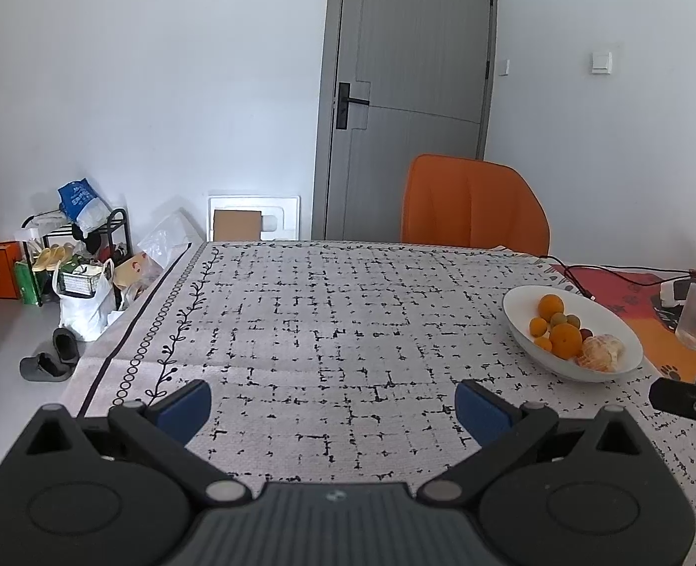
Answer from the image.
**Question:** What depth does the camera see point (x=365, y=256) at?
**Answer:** 62.3 cm.

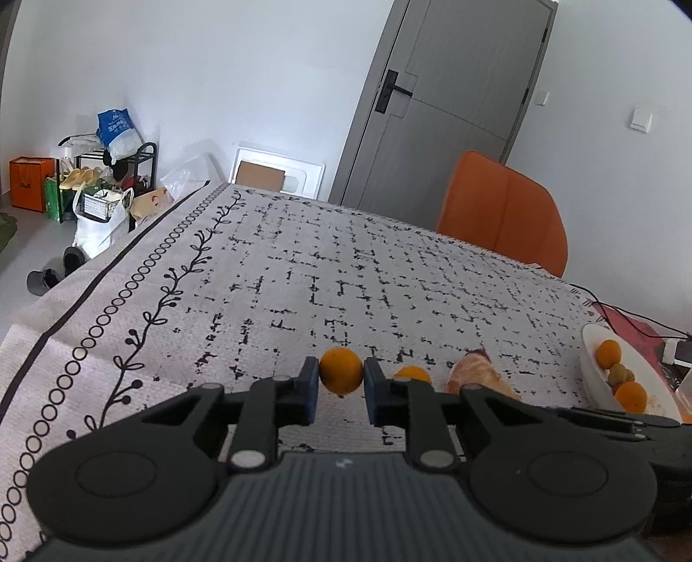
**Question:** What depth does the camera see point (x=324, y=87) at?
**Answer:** 136.0 cm.

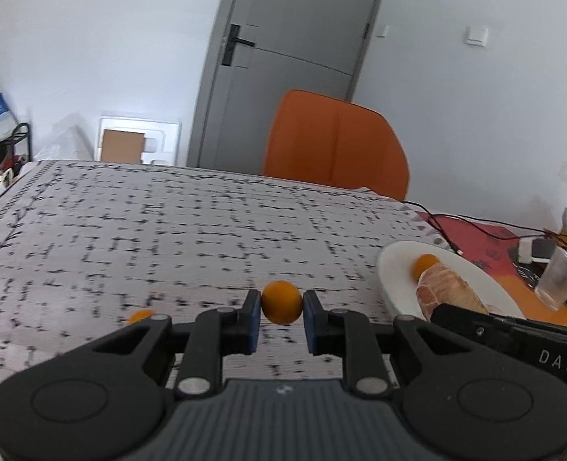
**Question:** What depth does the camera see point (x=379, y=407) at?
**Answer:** 5.2 cm.

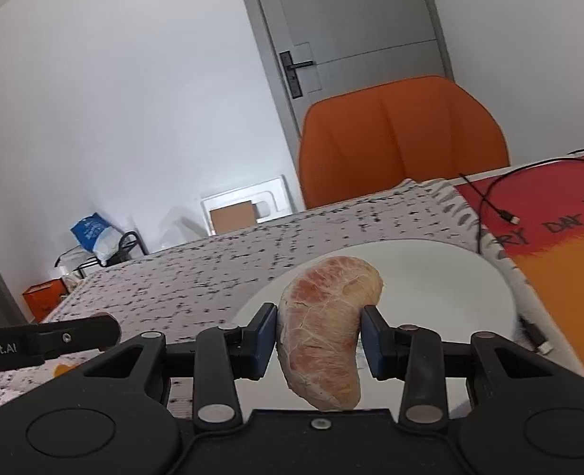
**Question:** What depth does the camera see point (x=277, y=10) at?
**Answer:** 144.4 cm.

